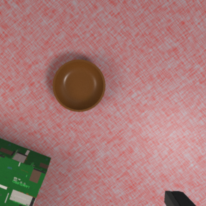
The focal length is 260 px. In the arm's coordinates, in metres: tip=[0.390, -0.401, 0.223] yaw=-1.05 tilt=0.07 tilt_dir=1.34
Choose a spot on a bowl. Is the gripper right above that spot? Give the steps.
Bowl: pixel (79, 85)
Where the gripper would land: (81, 86)
Gap right in the picture ≈ -0.004 m
Gap up in the picture ≈ 0.001 m
Picture right, in the arm's axes = (cos(yaw), sin(yaw)) = (cos(-1.05), sin(-1.05)) = (0.498, -0.867)
Picture up, in the arm's axes = (-sin(yaw), cos(yaw)) = (0.867, 0.498)
Move = gap right * picture right + gap up * picture up = -0.004 * (0.498, -0.867) + 0.001 * (0.867, 0.498) = (-0.001, 0.004) m
New position = tip + move = (0.390, -0.401) + (-0.001, 0.004) = (0.389, -0.397) m
Distance to move = sqrt((-0.001)^2 + 0.004^2) = 0.004 m
Lined up (within 0.02 m)? 0.004 < 0.02, so yes
